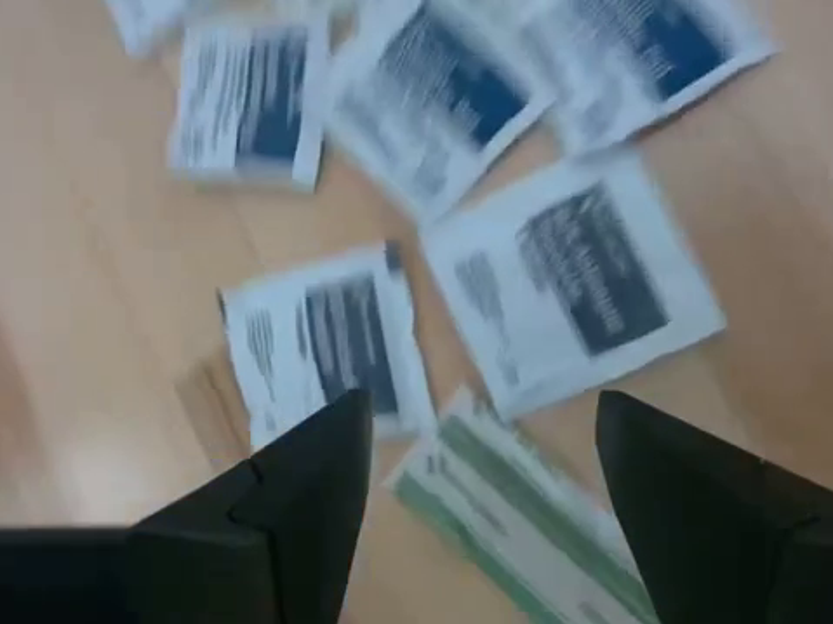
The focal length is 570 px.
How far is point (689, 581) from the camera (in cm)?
7.5
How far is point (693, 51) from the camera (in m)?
0.132
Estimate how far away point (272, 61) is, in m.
0.160
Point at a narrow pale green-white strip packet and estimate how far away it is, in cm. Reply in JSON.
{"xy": [519, 518], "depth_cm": 14.1}
